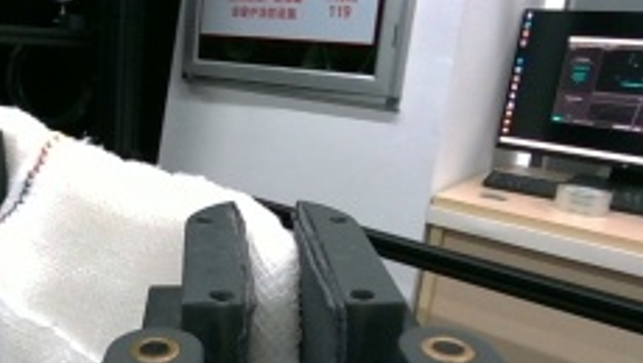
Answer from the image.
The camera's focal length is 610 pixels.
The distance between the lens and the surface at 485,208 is 137 cm.
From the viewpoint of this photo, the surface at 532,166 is 177 cm away.
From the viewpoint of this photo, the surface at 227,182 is 168 cm away.
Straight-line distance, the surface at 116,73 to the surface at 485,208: 89 cm.
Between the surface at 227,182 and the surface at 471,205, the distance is 65 cm.
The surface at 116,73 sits 141 cm from the camera.
